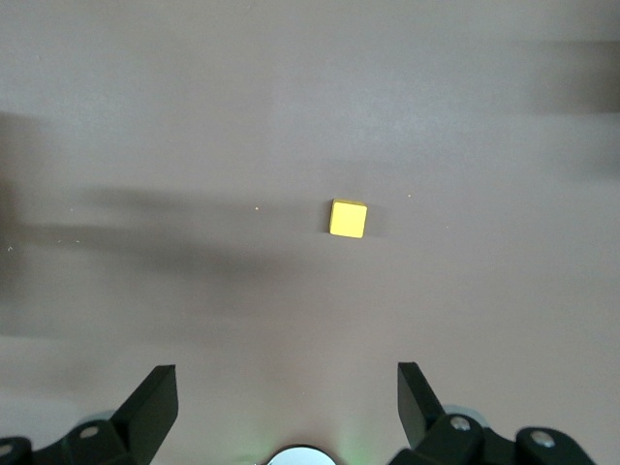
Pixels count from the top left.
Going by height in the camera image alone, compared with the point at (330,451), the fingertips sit higher.
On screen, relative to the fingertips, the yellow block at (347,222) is higher.
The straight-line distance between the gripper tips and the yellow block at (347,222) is 0.42 m.
